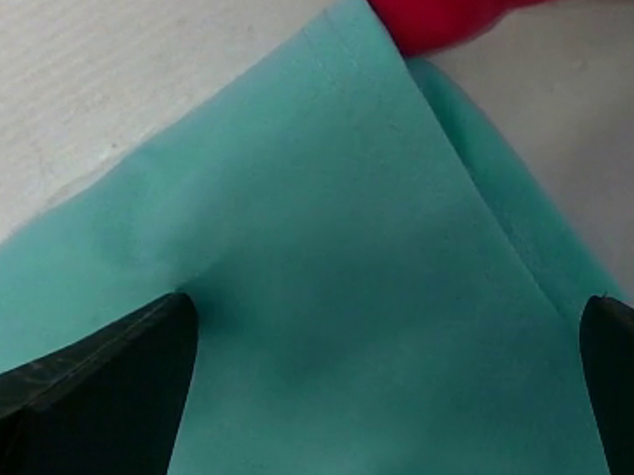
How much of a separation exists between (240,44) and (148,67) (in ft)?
0.071

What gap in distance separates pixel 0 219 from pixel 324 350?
82mm

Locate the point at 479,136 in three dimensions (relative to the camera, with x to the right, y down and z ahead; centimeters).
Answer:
(3.6, -2.2, 15.0)

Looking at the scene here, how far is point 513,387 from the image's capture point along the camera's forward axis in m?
0.151

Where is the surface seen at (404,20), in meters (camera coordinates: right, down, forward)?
(0.018, -0.044, 0.137)

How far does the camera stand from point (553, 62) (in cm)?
14.9

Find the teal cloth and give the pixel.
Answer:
[358,322]

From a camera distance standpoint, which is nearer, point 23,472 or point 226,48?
point 23,472

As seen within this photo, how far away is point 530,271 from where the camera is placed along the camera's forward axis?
149mm

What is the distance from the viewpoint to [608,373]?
0.124 metres

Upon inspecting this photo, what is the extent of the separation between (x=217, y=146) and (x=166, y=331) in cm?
4.3

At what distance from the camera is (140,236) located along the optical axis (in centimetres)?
15.9

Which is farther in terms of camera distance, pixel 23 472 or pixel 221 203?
pixel 221 203

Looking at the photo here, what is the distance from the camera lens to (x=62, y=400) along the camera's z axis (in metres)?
0.096

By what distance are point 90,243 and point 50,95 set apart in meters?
0.035

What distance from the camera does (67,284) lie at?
0.166 m

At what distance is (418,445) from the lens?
15.6 cm

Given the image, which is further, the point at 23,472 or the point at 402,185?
the point at 402,185
